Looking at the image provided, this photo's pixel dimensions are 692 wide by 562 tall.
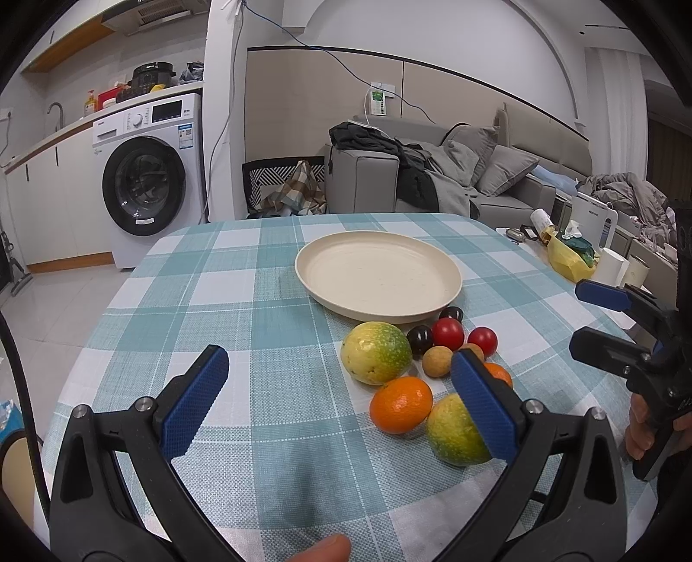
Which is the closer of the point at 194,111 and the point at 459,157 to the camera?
the point at 194,111

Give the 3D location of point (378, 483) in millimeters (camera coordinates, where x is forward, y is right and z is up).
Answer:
(121, 25, -129)

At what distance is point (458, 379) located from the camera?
10.0 cm

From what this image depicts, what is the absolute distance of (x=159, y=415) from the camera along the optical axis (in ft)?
0.187

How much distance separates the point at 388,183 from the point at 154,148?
1022mm

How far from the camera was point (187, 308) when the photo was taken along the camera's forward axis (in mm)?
257

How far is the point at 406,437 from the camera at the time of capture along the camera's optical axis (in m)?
0.150

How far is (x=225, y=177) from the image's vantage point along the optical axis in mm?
1079

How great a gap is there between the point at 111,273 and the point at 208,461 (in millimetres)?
1565

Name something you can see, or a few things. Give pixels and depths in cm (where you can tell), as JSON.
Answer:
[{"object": "side table", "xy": [532, 249]}, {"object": "grey sofa", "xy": [504, 211], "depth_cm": 118.3}, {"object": "green-yellow citrus", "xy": [375, 352], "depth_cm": 16.9}, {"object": "cream plate", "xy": [379, 273], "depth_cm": 33.1}, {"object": "washing machine", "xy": [149, 190], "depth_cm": 109.7}]

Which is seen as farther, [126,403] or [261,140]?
[261,140]

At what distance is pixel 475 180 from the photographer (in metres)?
1.303

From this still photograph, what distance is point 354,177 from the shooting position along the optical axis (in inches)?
39.23

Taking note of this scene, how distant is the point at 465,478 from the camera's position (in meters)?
0.117

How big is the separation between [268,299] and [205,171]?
3.376 ft

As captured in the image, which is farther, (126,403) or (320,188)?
(320,188)

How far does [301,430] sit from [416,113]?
1.889 meters

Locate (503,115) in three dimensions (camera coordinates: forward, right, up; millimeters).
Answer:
(1509, 1288, 1210)
